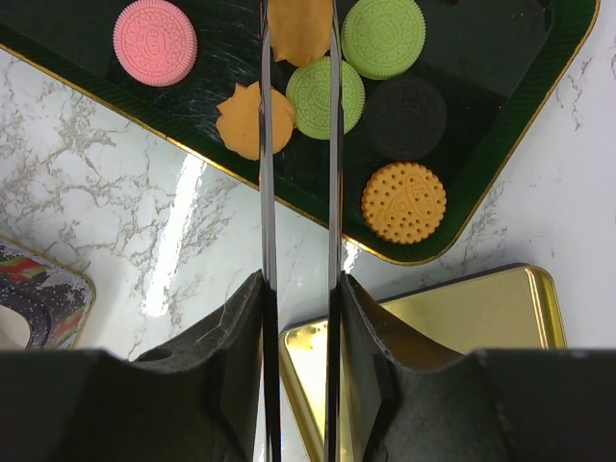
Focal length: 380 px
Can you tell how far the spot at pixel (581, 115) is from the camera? 22.0cm
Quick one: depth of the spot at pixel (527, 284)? 23.4cm
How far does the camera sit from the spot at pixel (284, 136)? 20.4cm
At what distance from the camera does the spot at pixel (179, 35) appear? 20.2cm
